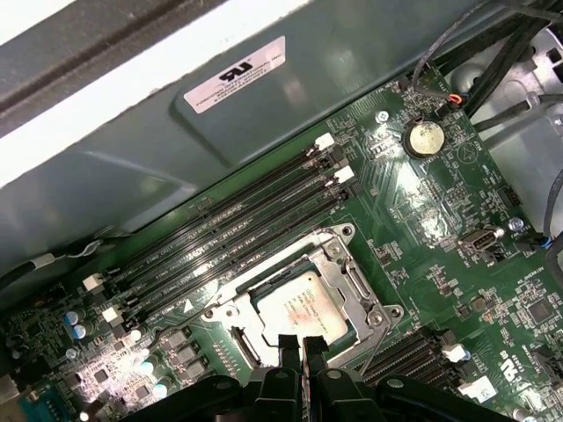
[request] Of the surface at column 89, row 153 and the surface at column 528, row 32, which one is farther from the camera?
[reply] the surface at column 528, row 32
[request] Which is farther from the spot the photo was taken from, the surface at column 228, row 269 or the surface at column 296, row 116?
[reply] the surface at column 228, row 269
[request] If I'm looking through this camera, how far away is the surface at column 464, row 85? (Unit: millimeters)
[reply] about 218mm
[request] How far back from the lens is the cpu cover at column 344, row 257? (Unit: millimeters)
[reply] about 198mm
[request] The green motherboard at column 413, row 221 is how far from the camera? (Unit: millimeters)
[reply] about 203mm
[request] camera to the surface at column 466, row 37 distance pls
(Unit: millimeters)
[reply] about 214mm
